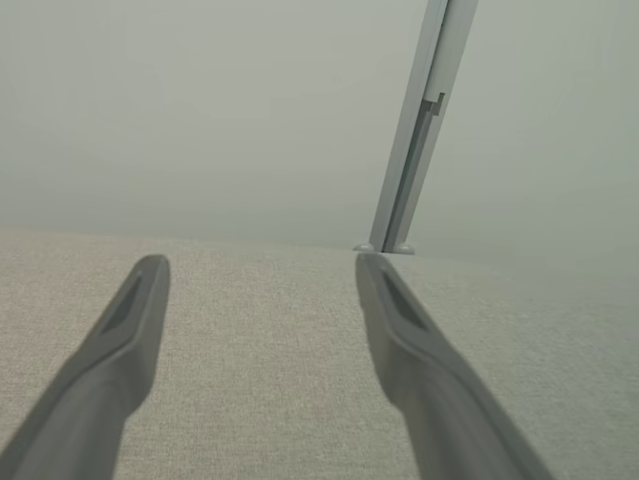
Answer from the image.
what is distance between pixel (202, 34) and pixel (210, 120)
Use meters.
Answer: 0.119
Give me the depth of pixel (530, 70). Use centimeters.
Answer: 74.5
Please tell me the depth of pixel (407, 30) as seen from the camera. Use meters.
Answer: 0.672
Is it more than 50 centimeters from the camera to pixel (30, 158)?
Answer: yep
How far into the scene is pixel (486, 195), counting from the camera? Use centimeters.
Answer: 83.4
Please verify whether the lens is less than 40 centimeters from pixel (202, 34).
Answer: nope
